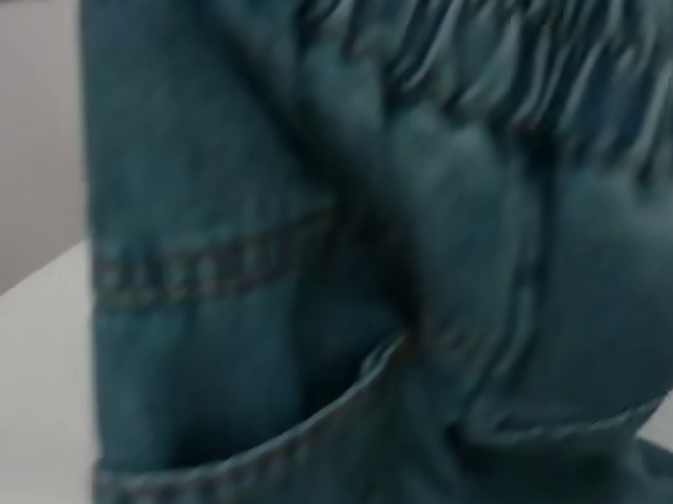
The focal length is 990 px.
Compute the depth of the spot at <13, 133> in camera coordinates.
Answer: 85.7 centimeters.
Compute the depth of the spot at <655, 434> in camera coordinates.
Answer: 35.8 centimeters.
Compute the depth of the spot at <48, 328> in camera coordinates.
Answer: 70.4 centimeters.
